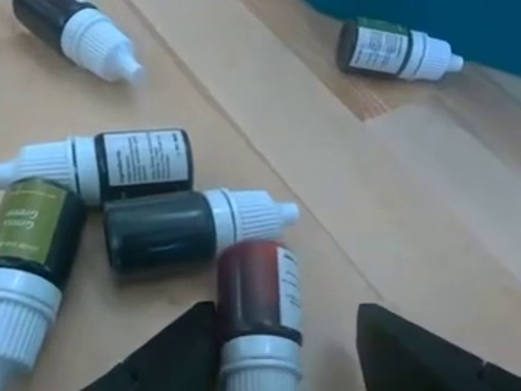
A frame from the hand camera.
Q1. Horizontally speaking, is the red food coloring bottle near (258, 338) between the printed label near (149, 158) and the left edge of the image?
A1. no

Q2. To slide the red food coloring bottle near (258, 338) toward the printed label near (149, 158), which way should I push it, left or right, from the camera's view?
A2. left

